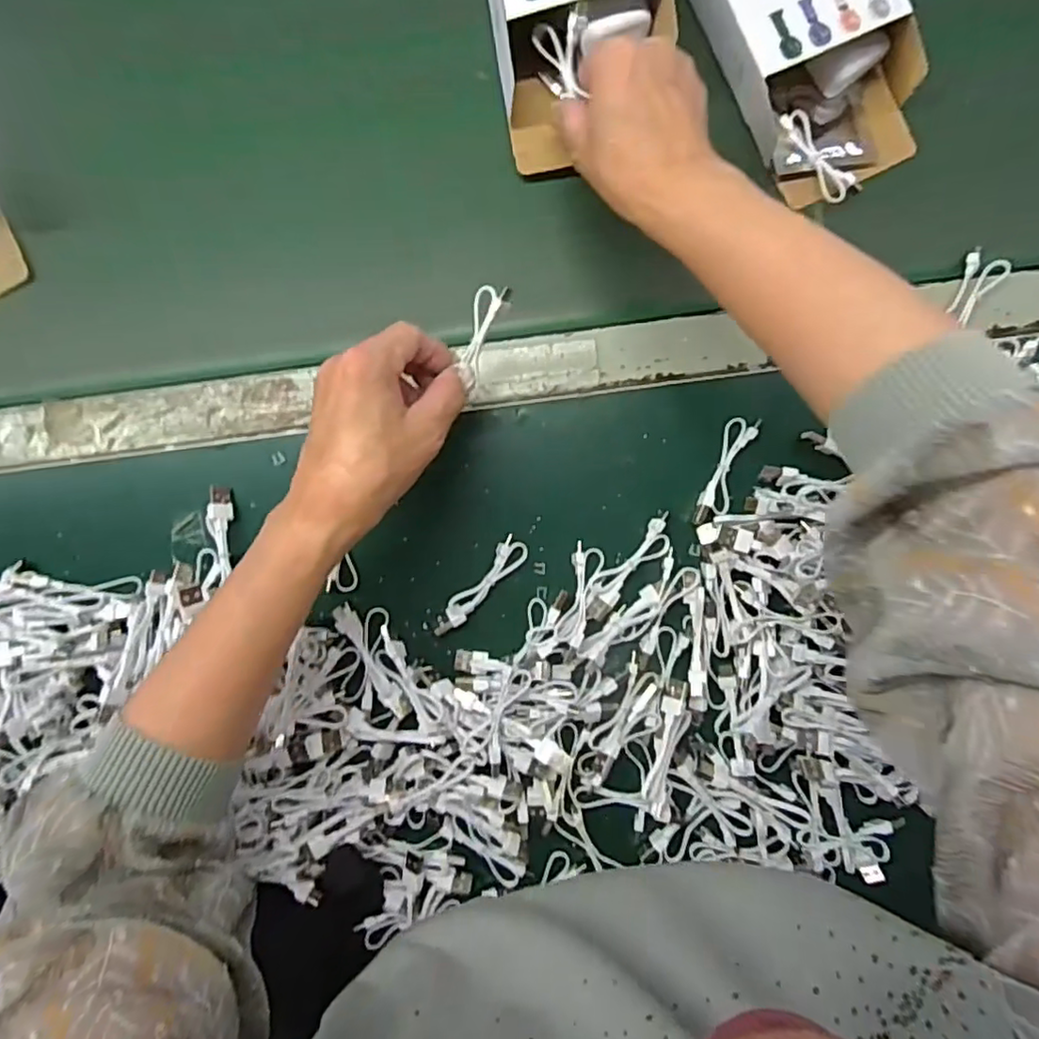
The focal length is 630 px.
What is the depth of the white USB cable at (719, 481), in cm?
41.2
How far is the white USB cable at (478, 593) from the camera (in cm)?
40.9
